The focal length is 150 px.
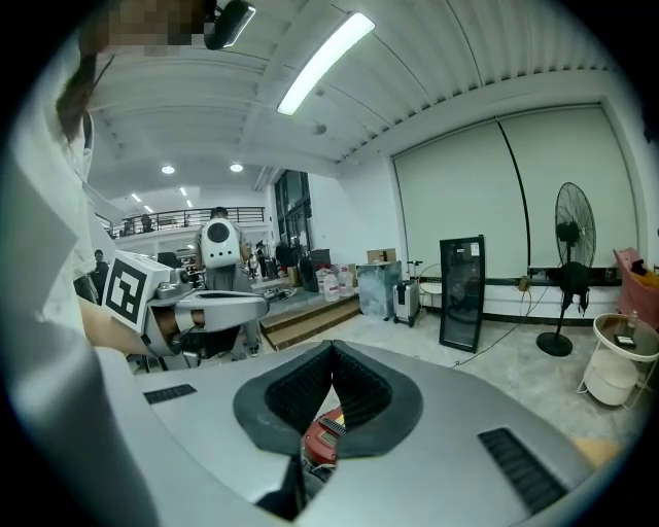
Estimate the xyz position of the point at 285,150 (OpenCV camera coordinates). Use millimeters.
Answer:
(-763, -1830, 2061)

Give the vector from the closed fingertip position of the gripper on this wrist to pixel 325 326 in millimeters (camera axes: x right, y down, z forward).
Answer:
(-94, 747, 1819)

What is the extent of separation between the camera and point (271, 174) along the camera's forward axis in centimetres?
554.9

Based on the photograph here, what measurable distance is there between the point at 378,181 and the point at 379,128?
83.9cm

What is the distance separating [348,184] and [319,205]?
39.38 inches

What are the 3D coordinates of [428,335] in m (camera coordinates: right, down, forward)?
(1.042, 0.763, 1.448)

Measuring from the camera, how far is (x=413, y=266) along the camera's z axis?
205.1 cm

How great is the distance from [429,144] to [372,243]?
5.877 feet

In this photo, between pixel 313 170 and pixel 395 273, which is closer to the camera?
pixel 395 273

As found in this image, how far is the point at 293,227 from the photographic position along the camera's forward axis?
5167 millimetres

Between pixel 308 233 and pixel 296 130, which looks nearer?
pixel 296 130

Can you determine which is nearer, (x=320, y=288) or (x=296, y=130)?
(x=296, y=130)

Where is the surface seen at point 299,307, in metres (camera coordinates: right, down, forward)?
(-0.532, 0.644, 2.296)

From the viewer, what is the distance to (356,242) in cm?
284.2

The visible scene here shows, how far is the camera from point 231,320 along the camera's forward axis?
14.2 centimetres

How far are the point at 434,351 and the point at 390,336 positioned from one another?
50.6 centimetres

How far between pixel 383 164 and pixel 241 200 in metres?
6.231

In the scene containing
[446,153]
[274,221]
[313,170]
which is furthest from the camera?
[274,221]

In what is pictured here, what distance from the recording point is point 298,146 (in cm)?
206.2

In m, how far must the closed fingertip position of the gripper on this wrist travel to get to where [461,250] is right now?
1.430

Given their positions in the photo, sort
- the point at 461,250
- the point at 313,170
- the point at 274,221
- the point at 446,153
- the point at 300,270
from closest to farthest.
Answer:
the point at 461,250
the point at 446,153
the point at 313,170
the point at 300,270
the point at 274,221

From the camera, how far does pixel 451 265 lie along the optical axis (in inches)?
44.61

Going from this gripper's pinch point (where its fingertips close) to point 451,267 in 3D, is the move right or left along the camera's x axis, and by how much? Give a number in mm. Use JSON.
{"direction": "right", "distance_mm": 1018}

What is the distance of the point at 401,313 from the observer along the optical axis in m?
1.761

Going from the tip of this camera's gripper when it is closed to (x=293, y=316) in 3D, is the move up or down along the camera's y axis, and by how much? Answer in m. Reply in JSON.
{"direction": "down", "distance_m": 0.641}

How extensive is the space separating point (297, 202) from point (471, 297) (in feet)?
16.336

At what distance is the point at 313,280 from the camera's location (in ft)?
9.570
